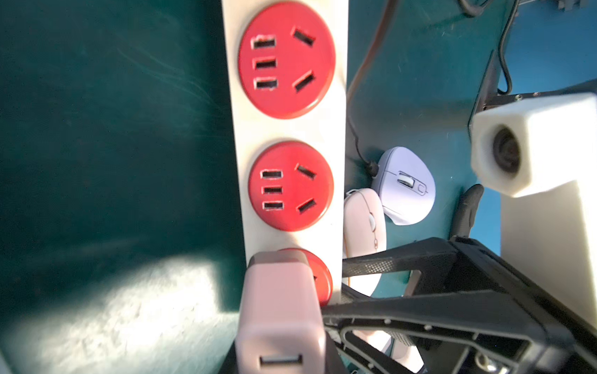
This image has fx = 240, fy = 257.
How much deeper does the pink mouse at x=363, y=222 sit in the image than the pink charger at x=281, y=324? 13.0 cm
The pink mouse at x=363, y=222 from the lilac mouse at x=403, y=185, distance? 6.7 cm
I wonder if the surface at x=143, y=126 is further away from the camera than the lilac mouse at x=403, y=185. no
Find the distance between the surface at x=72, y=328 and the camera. 8.3 cm
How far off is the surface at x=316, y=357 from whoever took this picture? 6.3 cm
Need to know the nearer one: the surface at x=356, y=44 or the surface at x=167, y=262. the surface at x=167, y=262
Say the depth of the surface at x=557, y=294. 10.2 cm
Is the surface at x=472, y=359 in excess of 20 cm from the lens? no
